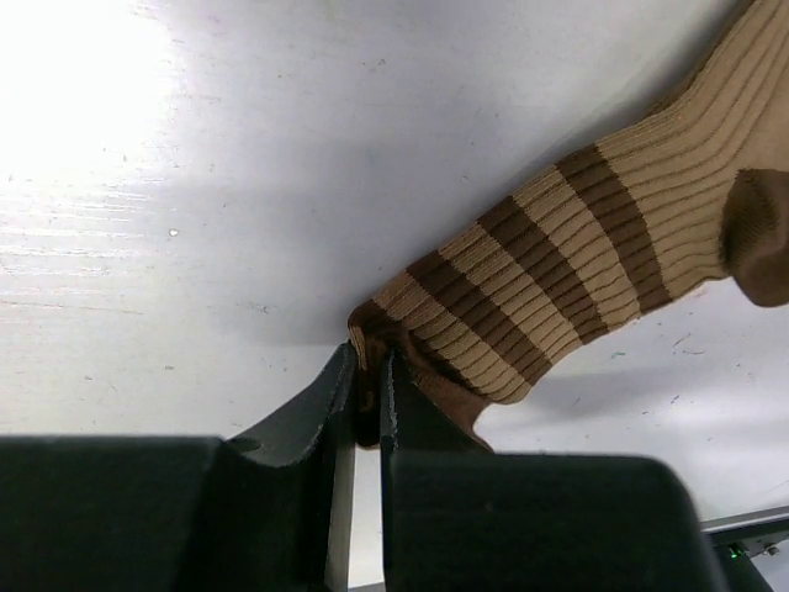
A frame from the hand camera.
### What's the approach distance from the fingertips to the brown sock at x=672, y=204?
0.028 m

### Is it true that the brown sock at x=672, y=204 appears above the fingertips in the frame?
yes

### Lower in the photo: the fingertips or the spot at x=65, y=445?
the spot at x=65, y=445

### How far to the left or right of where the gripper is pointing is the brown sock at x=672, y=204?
0.086 m to the right

